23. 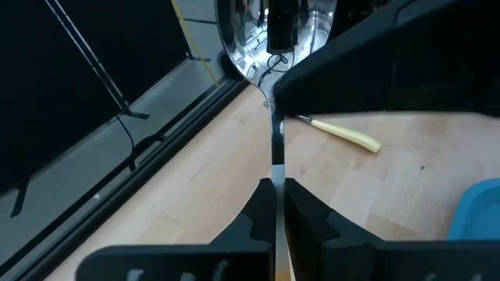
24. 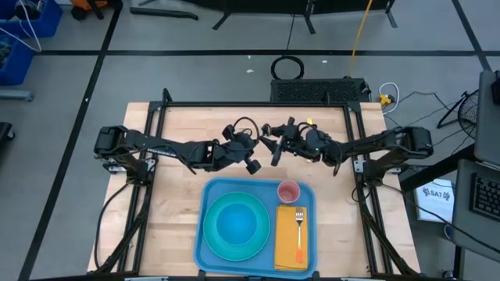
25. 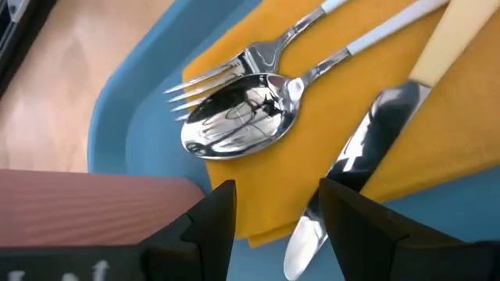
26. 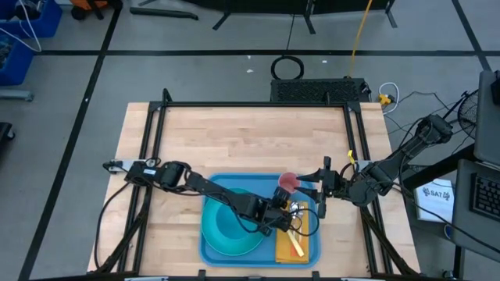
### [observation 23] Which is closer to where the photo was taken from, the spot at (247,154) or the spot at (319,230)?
The spot at (319,230).

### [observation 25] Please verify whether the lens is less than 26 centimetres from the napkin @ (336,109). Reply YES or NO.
YES.

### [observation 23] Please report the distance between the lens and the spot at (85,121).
Roughly 192 centimetres.

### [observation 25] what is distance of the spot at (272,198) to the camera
Roughly 12 centimetres.

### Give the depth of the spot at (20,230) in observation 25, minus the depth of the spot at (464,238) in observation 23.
-18 centimetres.

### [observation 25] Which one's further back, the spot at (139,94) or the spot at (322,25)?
The spot at (139,94).

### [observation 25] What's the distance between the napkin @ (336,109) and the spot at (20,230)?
Roughly 12 centimetres.

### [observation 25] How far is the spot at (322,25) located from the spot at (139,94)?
Roughly 14 centimetres.

